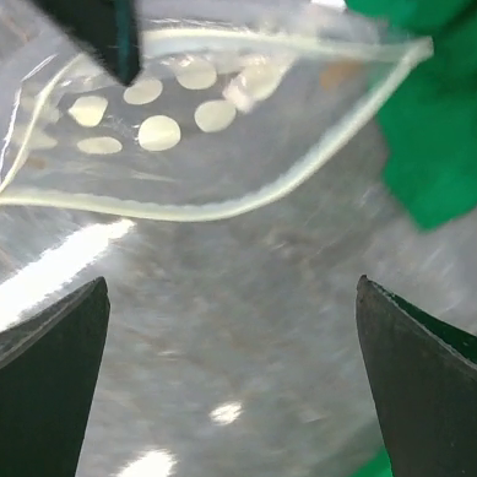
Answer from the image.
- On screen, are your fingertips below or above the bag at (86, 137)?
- Below.
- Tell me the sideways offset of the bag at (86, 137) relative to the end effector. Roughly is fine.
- 126 mm left.
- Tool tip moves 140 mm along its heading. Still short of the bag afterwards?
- Yes.
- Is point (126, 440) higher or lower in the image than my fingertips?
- Lower.
